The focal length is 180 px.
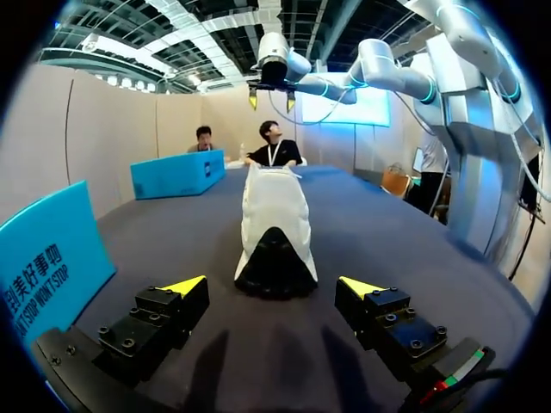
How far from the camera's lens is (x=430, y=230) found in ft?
0.909

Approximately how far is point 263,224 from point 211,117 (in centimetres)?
287.9

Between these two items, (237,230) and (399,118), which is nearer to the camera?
(237,230)

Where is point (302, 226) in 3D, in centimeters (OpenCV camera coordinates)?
(2.6, 1.4, 16.1)

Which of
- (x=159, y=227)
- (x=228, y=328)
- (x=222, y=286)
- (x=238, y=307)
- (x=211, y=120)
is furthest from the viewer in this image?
(x=211, y=120)

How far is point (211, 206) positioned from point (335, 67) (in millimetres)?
5796

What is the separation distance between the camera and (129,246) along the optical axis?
0.842 ft

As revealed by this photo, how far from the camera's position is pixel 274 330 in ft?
0.443

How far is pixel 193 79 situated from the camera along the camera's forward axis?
402.2 centimetres

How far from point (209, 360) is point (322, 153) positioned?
7.892 feet

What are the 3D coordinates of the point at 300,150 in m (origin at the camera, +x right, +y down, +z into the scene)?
(0.345, -0.797, 2.295)

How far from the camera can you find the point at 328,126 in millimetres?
2087

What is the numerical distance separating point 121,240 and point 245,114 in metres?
2.527

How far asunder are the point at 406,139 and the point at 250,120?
231.7cm

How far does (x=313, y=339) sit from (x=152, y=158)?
2.694 meters

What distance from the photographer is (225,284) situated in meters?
0.193

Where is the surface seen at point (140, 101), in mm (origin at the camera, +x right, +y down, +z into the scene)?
(-1729, -1412, 1568)

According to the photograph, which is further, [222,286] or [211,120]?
[211,120]

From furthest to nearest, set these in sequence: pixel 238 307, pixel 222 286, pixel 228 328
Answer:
pixel 222 286, pixel 238 307, pixel 228 328

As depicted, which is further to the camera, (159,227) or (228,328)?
(159,227)

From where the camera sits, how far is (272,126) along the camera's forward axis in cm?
167.3

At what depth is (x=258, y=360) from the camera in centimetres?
10.5

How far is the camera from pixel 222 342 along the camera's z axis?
0.121 metres
